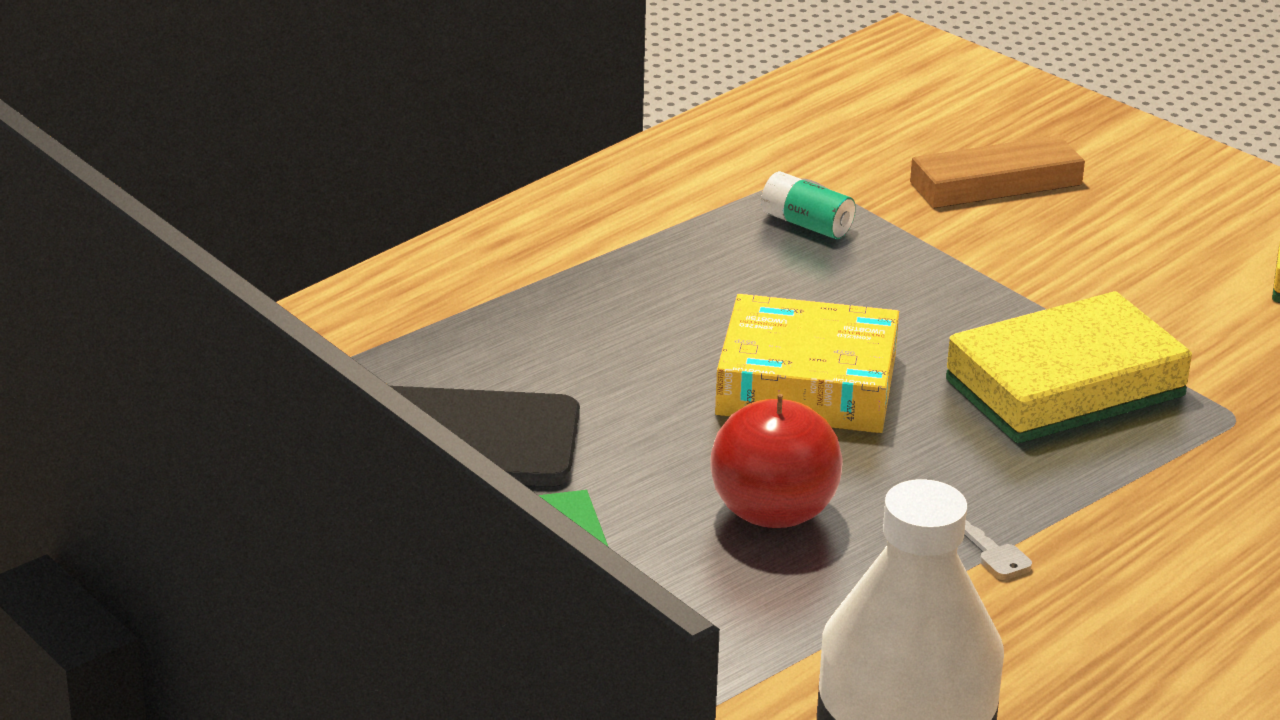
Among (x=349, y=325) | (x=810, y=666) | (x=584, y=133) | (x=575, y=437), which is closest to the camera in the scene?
(x=810, y=666)

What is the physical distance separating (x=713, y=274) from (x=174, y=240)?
2.808 feet

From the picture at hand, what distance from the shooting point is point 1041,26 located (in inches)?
130.00

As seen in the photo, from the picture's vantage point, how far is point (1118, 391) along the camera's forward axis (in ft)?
4.767

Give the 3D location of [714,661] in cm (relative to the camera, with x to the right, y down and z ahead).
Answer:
(1.6, 6.6, 60.7)

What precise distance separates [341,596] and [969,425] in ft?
2.527

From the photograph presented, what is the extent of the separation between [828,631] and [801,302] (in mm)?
468

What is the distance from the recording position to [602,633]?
2.057 feet

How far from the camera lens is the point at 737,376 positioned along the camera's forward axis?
4.722 ft

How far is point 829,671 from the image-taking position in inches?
40.98

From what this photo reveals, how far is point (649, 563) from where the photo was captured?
1344 mm

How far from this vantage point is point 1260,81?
3.190 meters

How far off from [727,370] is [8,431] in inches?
24.42

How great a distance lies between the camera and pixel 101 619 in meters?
0.846

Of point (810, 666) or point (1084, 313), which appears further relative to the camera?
point (1084, 313)

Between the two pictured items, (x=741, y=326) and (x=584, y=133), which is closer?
(x=741, y=326)

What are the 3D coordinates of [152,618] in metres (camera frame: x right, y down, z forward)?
(-0.146, 0.078, 0.829)
